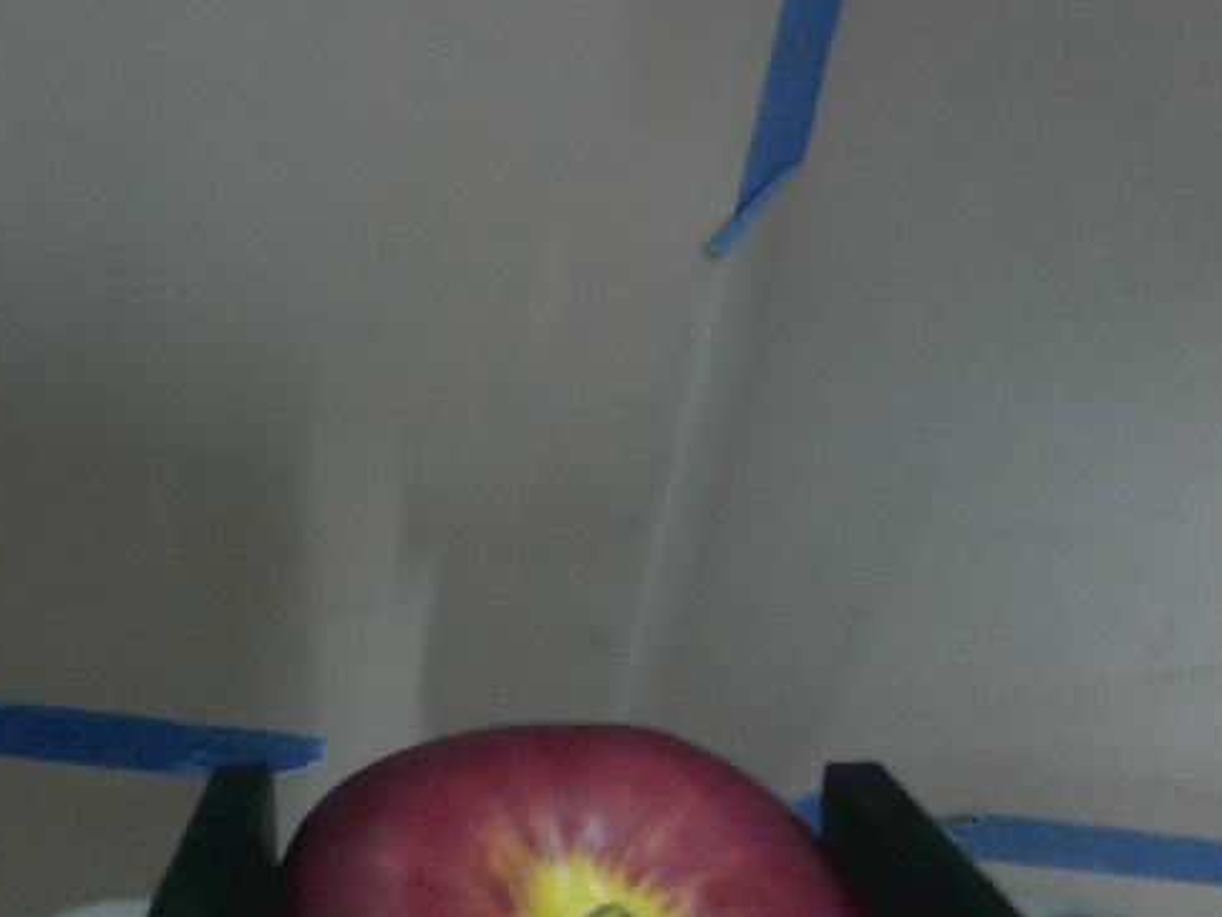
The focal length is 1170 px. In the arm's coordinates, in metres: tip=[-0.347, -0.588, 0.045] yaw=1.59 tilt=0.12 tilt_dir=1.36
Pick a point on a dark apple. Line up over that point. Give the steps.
Dark apple: at (558, 855)
Where the gripper would land: (545, 806)
Offset right in the picture ≈ -0.002 m
Offset up in the picture ≈ 0.004 m
Picture right, in the arm's axes = (cos(yaw), sin(yaw)) = (cos(1.59), sin(1.59)) = (-0.019, 1.000)
Picture up, in the arm's axes = (-sin(yaw), cos(yaw)) = (-1.000, -0.019)
Move = offset right · picture right + offset up · picture up = -0.002 · (-0.019, 1.000) + 0.004 · (-1.000, -0.019) = (-0.004, -0.002) m
Target = tip + move = (-0.347, -0.588) + (-0.004, -0.002) = (-0.351, -0.590) m
Length of the move = √((-0.004)² + (-0.002)²) = 0.004 m
Lined up to begin with (within 0.02 m)? 0.004 < 0.02, so yes
